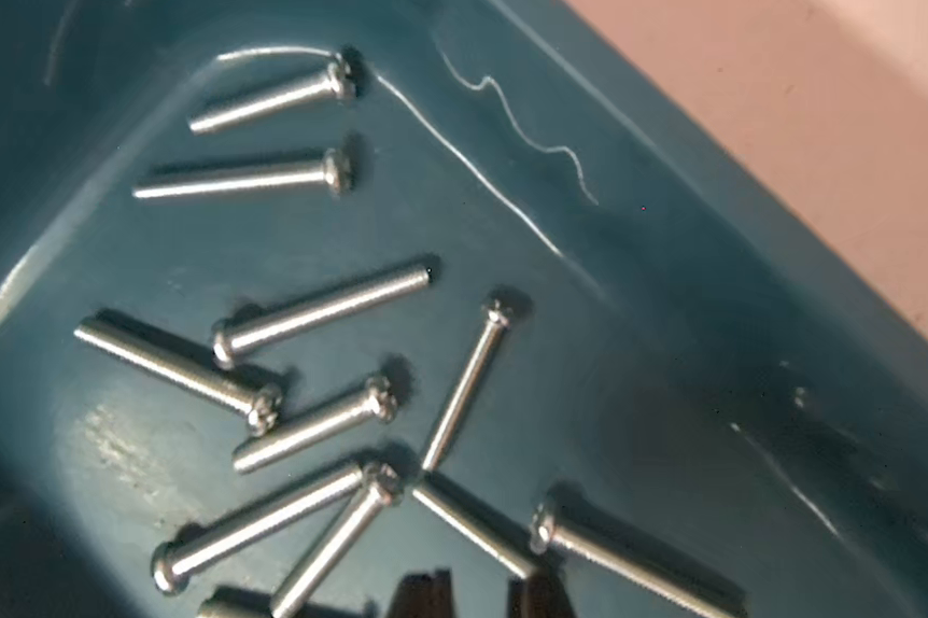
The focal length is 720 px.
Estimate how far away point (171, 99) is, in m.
0.149
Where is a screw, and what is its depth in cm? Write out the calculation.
Location: (253, 401)
Opposite edges: (92, 317), (275, 416)
Size in pixels = √((275 - 92)² + (416 - 317)²) = 208 px
Physical size ≈ 4.2 cm
Distance = focal length · physical size / size in pixels = 720 · 4.2 / 208 = 14.5 cm
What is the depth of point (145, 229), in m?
0.148
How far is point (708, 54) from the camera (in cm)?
14.6
